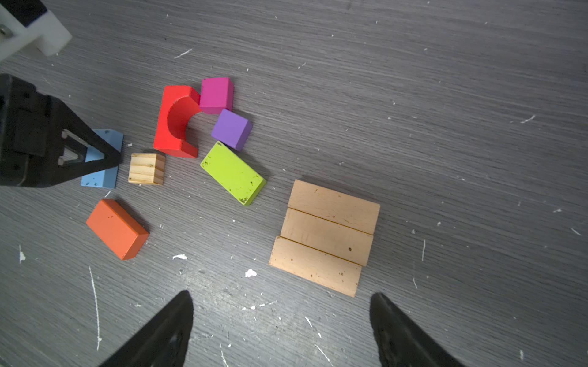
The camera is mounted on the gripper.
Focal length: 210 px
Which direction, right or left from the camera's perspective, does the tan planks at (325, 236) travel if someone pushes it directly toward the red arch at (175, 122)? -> Left.
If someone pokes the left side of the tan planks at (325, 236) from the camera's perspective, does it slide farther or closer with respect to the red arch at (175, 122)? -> Farther.
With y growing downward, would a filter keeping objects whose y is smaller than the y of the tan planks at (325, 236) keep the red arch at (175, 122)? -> Yes.
